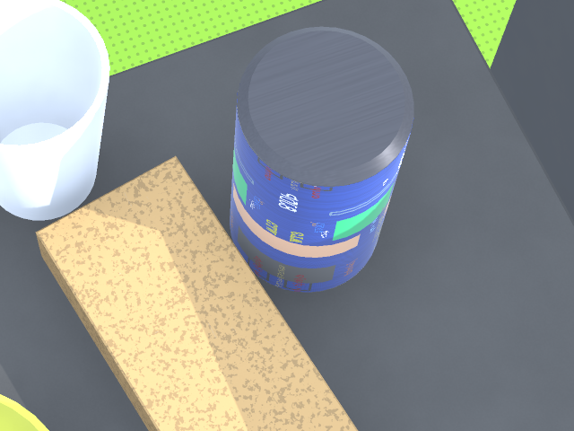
- Looking at this photo, would you say the point at column 15, row 88 is nearer to the camera than the can located at column 317, row 155? Yes or no?
- no
- what's the real distance the can located at column 317, row 155 to the point at column 95, row 277
[cm]
- 12.6 cm
- the depth at the point at column 446, row 209? [cm]
- 67.2 cm
- How long would a straight line from the point at column 255, row 41 to the point at column 111, row 233 be? [cm]
- 12.8 cm
- Checking: how far is the point at column 429, row 386 from my camera right now? [cm]
- 64.0 cm
- dist the point at column 446, row 209 to the point at column 15, row 88? [cm]
- 19.7 cm
- Work out how far the point at column 429, row 386 is from the point at column 85, row 212. [cm]
- 16.3 cm
